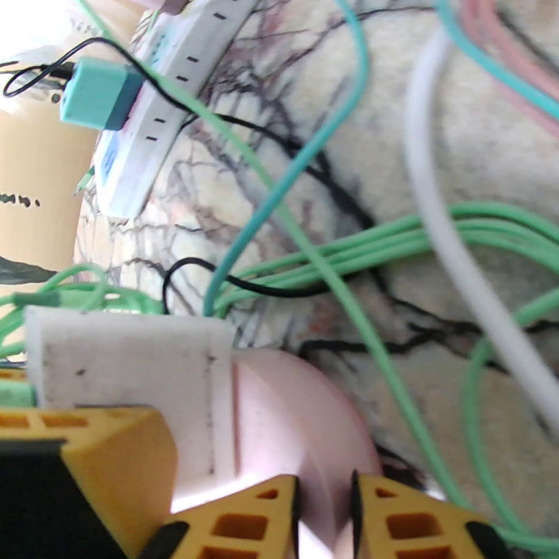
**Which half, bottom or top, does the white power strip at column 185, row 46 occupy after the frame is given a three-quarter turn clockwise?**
bottom

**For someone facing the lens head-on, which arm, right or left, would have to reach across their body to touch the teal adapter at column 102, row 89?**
left

